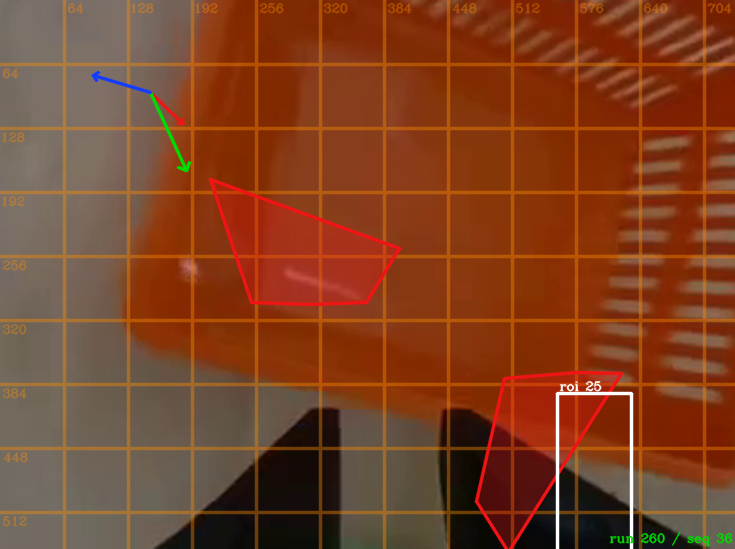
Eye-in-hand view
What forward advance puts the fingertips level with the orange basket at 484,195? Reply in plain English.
Ignoring sideways offset, the orange basket at 484,195 is ahead of the fingertips along the gripper's axis by 4.8 inches.
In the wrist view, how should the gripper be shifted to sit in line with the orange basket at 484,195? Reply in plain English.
Pointing the fingers straight at the orange basket at 484,195 calls for a shift of 1.4 inches right and 0.5 inches up.
